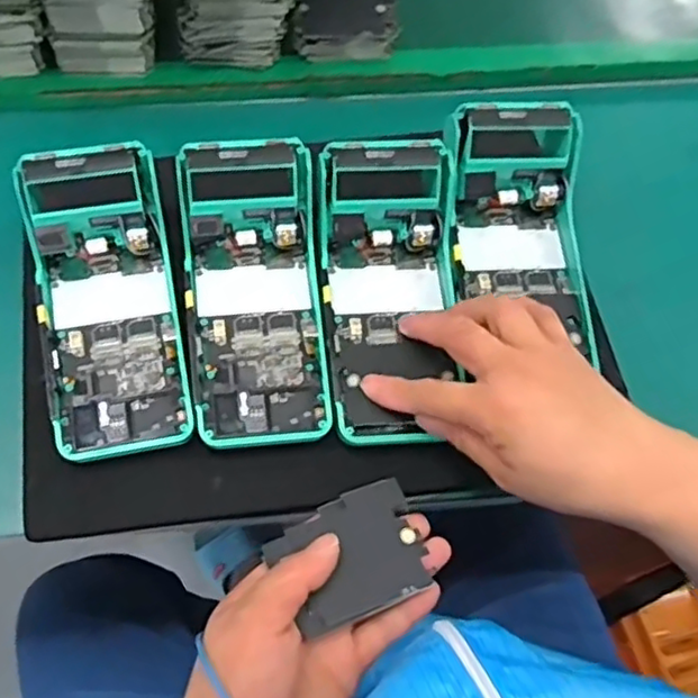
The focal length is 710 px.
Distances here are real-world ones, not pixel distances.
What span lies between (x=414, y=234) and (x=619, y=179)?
0.168 meters

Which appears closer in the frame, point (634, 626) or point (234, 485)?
point (234, 485)

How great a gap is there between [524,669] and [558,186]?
296mm

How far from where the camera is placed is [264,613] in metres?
0.297

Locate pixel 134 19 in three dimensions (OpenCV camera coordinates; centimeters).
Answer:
(-13.7, -20.9, 45.8)

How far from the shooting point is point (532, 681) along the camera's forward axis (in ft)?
0.840

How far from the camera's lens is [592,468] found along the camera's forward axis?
32.8cm

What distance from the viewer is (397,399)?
14.87 inches

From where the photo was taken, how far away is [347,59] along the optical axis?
522 millimetres

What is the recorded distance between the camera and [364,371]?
1.320 ft

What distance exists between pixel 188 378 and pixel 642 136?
356 mm

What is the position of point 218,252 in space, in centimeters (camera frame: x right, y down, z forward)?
(-8.0, -5.8, 43.4)

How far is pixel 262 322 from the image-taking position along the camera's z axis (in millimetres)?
419

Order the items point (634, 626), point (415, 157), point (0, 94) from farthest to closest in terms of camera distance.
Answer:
1. point (634, 626)
2. point (0, 94)
3. point (415, 157)

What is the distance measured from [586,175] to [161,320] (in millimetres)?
297

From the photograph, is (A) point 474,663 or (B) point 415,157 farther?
(B) point 415,157

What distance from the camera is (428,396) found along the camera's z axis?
362mm

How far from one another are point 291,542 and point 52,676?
0.341 m

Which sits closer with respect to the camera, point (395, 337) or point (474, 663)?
point (474, 663)

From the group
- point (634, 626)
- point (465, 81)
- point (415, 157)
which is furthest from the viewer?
point (634, 626)

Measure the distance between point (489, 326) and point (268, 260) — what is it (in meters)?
0.141

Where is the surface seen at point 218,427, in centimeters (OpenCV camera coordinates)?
(-7.1, 4.3, 38.0)

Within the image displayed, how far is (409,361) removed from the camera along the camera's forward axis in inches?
15.87
